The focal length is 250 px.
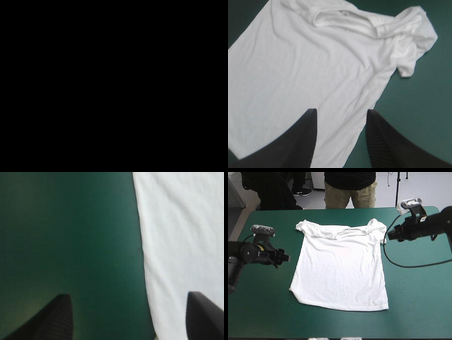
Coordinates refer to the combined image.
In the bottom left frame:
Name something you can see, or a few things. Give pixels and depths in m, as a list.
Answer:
- bare cover (42, 212): 0.351 m

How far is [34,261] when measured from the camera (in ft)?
1.114

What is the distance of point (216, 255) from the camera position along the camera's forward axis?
309 mm

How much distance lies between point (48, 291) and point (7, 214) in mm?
125

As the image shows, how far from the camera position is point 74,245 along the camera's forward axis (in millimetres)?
336

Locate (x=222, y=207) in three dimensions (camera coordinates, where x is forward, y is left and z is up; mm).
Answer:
(319, -146, 65)

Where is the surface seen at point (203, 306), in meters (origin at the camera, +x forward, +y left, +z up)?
(0.098, -0.036, -0.020)

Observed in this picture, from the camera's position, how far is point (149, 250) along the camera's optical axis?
0.320 m

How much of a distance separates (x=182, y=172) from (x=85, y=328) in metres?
0.243

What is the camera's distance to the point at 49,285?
1.084 feet

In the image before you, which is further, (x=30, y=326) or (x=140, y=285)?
(x=140, y=285)

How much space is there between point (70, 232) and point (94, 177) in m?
0.087

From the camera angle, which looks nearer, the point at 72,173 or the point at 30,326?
the point at 30,326

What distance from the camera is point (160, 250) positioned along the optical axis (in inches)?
12.52

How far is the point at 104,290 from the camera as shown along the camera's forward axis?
0.320m

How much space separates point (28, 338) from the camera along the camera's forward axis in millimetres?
82

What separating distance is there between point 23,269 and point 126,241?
14.3cm
